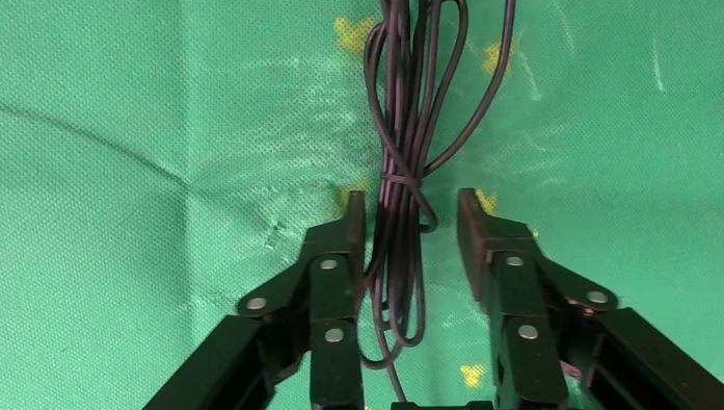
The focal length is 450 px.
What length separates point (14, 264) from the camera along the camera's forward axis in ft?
0.515

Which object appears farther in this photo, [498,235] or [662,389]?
[498,235]

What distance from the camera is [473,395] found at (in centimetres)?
20.0

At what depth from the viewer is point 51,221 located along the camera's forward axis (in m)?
0.155

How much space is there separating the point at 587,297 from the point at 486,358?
98 mm

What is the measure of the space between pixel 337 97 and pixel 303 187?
34 mm

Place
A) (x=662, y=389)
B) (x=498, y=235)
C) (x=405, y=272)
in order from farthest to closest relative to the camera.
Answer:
(x=405, y=272) → (x=498, y=235) → (x=662, y=389)

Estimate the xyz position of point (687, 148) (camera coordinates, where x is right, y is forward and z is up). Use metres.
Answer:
(0.141, 0.187, 0.024)

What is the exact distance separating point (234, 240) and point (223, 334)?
6.9 centimetres

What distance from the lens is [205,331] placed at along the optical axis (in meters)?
0.173

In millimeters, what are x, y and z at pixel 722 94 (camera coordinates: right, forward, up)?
(154, 184, 47)

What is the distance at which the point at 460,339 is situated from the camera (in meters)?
0.193

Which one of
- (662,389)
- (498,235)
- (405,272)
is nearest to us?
(662,389)

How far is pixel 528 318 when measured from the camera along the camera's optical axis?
0.101 metres

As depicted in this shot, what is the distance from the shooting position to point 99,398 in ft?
0.569

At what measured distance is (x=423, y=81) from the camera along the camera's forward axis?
157 millimetres

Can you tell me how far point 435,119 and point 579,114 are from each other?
65mm

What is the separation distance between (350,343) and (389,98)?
0.082 metres

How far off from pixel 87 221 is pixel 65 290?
0.027 meters

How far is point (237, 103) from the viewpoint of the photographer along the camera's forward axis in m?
0.155

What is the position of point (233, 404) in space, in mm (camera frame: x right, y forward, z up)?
(-27, 95, -41)

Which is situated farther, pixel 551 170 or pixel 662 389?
pixel 551 170

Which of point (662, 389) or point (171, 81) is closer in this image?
point (662, 389)
